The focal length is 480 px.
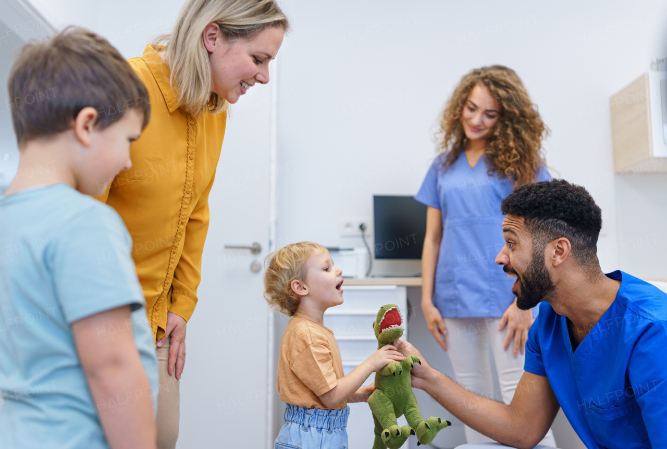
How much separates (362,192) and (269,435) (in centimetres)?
131

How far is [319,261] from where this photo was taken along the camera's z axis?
4.58 feet

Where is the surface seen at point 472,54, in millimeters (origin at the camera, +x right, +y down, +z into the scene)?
(798, -974, 2764)

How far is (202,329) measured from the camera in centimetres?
225

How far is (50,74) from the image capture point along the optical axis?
1.85 feet

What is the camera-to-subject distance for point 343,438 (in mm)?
1251

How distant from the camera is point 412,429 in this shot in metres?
1.15

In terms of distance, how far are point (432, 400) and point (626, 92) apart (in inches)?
75.3

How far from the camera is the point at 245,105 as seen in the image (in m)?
2.37

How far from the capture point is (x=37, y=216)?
53 cm

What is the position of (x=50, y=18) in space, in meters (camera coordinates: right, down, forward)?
(-1.17, -0.85, 2.00)

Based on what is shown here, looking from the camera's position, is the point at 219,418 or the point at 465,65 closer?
the point at 219,418

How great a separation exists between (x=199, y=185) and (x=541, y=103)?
2301 millimetres

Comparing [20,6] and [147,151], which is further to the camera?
[20,6]

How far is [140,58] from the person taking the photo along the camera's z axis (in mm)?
1023

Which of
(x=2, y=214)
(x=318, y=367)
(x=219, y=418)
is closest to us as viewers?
(x=2, y=214)

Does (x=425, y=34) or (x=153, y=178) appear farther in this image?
(x=425, y=34)

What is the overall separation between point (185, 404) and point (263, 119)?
1398mm

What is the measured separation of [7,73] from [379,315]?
1.65 meters

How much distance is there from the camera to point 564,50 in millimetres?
2766

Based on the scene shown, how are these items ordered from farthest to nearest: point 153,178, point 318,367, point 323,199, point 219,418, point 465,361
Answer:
point 323,199 → point 219,418 → point 465,361 → point 318,367 → point 153,178

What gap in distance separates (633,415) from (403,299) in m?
1.21

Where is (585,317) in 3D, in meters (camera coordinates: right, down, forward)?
(0.56, 0.21, 1.07)
